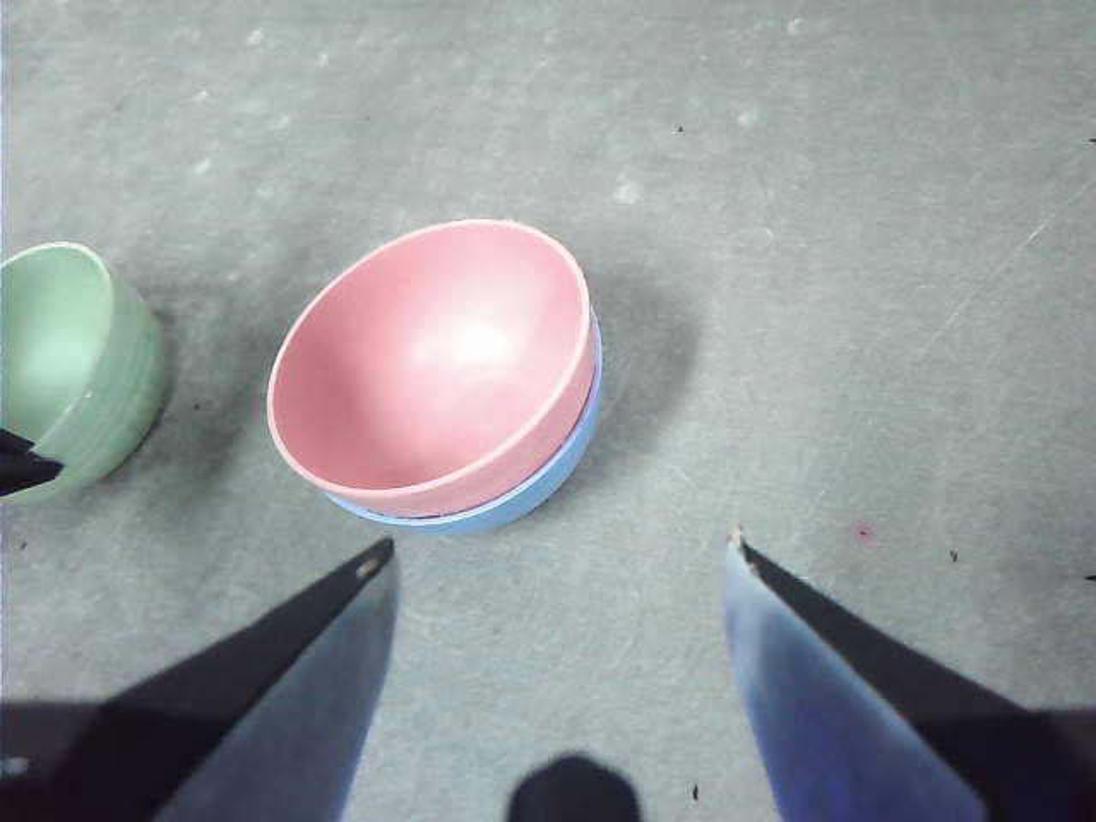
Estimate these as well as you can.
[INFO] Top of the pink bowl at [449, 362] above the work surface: 10.0 centimeters
